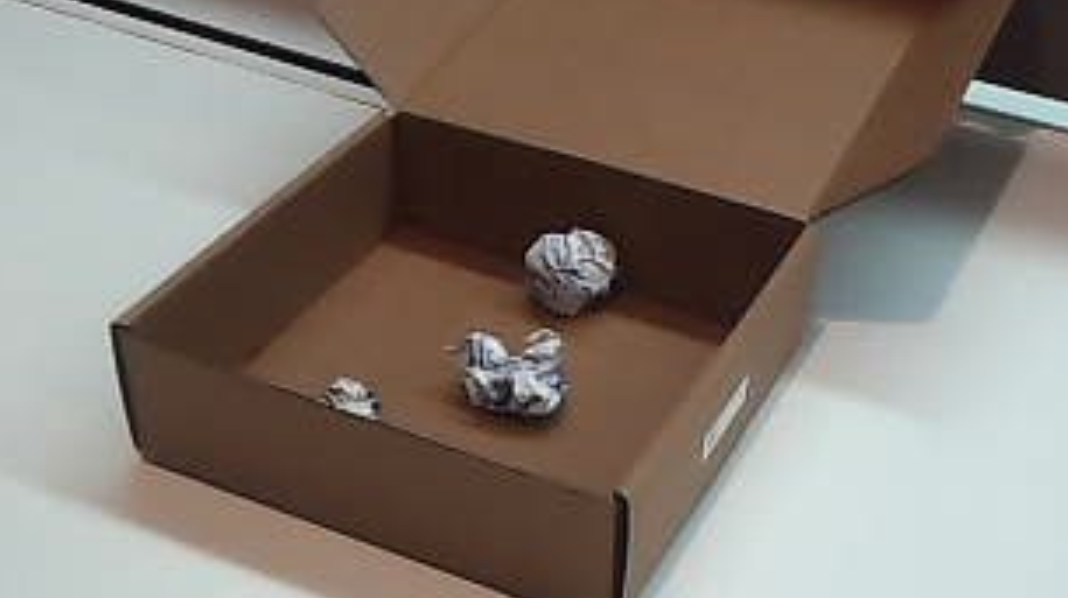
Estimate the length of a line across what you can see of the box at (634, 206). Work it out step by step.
Real span ≈ 25.9 cm
Edges: (323, 4), (807, 318)
Span in the image = √((807 − 323)² + (318 − 4)²) = 577 px
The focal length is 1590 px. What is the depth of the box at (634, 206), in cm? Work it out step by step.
Distance = focal length × real span / span in the image = 1590 × 25.9 / 577 = 71.4 cm
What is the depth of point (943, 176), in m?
0.789
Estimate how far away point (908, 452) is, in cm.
62.4
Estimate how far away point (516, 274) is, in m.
0.708
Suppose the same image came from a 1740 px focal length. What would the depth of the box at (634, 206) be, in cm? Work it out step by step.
Distance = focal length × real span / span in the image = 1740 × 25.9 / 577 = 78.1 cm
